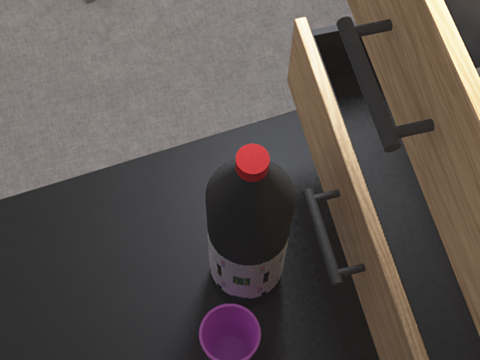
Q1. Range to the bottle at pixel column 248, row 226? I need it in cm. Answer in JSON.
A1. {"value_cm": 71.2}

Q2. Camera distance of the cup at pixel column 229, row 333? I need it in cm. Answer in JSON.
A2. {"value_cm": 90.3}

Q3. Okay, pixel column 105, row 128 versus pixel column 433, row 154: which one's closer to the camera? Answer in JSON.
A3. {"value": "pixel column 433, row 154"}

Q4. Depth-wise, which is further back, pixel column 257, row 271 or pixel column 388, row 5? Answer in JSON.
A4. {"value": "pixel column 257, row 271"}

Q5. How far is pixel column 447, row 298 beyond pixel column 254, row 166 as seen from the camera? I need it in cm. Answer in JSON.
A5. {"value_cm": 11.1}

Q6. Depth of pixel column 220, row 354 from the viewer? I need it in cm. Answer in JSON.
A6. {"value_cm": 90.0}

